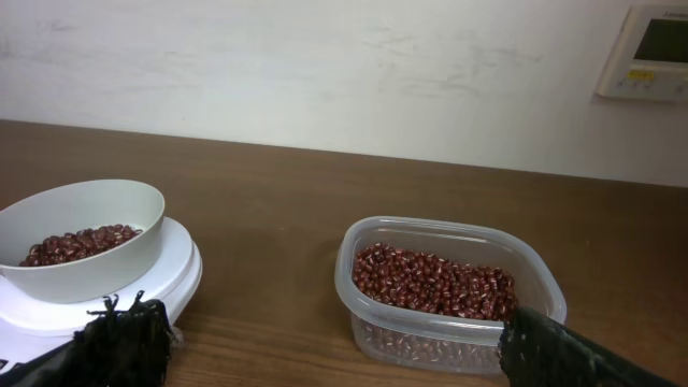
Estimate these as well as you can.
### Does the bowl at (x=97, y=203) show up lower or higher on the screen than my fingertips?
In the photo, the bowl at (x=97, y=203) appears higher than the fingertips.

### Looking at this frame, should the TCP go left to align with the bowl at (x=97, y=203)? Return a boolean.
True

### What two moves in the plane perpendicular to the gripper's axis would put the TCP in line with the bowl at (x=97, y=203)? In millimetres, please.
Shift 225 mm left and 70 mm down.

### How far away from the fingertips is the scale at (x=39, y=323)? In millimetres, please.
265 mm.

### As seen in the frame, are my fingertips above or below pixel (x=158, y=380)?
In the frame, the fingertips are above pixel (x=158, y=380).

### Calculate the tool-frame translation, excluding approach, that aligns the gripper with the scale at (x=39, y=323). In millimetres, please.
Go 213 mm left and 113 mm down.

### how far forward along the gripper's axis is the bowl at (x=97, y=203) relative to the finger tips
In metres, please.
That'd be 0.211 m.

